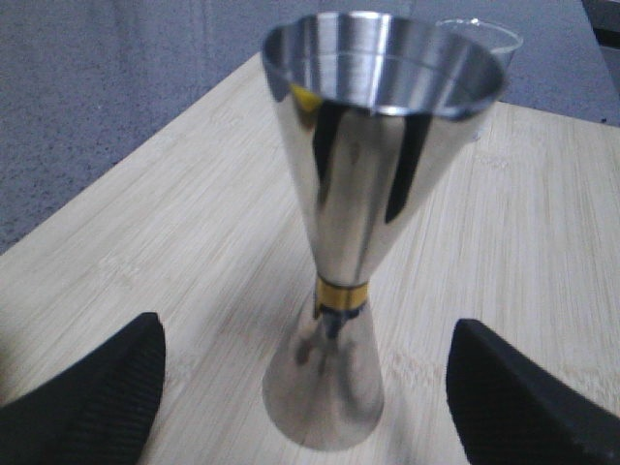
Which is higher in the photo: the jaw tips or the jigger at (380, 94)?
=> In the photo, the jigger at (380, 94) appears higher than the jaw tips.
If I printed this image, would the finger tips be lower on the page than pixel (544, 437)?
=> No.
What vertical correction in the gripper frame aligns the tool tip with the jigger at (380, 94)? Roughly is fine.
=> Move 6 cm up.
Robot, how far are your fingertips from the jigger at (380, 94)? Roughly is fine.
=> That's about 6 cm.
